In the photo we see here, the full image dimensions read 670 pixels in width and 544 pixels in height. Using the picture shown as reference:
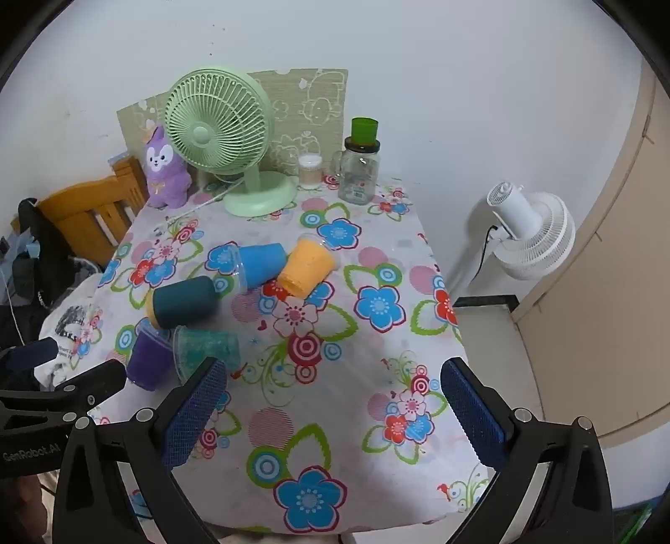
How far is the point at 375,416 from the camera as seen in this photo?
11.68 inches

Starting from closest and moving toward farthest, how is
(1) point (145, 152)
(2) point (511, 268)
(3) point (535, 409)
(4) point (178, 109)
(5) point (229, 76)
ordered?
(5) point (229, 76)
(4) point (178, 109)
(1) point (145, 152)
(2) point (511, 268)
(3) point (535, 409)

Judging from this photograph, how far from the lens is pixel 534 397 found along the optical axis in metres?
0.964

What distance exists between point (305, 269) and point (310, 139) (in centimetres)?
38.4

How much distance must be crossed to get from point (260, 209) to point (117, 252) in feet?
1.231

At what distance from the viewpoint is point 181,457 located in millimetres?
63

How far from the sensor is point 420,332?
37.1cm

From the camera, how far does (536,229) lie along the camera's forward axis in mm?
524

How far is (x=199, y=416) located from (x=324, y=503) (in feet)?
0.841

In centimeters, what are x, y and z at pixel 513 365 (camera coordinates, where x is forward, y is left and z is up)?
(108.0, -95.7, -41.8)

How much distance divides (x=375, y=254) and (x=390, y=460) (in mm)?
340

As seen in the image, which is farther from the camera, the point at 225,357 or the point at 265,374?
the point at 265,374

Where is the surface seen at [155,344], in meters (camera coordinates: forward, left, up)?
(0.271, 0.231, -0.075)

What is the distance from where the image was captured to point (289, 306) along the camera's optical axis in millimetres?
392

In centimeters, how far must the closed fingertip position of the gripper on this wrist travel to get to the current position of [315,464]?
22.0

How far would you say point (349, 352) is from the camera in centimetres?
34.9

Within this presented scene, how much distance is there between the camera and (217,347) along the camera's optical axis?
11.31 inches

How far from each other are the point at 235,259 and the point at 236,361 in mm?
152

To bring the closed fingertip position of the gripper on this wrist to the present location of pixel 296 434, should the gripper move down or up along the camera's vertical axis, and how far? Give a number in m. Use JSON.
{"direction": "down", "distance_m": 0.147}

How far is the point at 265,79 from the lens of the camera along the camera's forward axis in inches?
16.45

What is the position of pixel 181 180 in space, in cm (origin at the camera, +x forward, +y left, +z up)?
(51.0, 36.6, 25.6)

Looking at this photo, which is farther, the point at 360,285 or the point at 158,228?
the point at 158,228

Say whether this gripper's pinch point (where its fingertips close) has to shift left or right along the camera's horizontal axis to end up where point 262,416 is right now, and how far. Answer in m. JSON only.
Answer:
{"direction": "left", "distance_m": 0.091}

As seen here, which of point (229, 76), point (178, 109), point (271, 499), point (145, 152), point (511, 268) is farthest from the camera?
point (511, 268)

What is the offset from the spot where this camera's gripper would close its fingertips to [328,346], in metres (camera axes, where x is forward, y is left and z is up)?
(0.225, 0.008, -0.048)

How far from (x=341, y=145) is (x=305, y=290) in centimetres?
41.4

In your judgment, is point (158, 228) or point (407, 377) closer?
point (407, 377)
